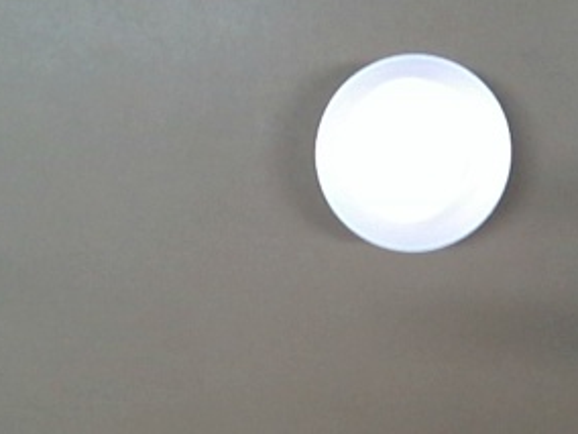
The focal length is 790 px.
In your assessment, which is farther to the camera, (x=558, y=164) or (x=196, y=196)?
(x=196, y=196)

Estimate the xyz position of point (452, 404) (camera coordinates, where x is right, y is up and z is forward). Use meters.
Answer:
(0.117, -0.134, 0.550)

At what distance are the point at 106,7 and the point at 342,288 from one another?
0.800 ft

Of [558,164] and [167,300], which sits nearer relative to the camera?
[558,164]

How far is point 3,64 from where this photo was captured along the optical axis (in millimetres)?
552

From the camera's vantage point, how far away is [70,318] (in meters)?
0.577

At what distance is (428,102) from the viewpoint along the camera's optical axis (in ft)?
1.672

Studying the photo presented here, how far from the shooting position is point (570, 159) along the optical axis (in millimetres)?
513

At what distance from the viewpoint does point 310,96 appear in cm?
53.0

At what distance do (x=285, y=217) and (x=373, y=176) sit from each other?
68 mm

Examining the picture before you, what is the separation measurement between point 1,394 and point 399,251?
1.017 feet

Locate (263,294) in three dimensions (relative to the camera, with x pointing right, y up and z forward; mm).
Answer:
(-16, -54, 555)

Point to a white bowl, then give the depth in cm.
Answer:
(414, 149), 51.7 cm

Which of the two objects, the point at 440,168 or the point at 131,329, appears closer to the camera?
the point at 440,168

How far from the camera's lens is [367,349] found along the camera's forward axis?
21.75 inches

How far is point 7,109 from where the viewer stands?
1.826 feet

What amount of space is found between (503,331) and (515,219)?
3.13 inches

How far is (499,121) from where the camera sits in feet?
1.622
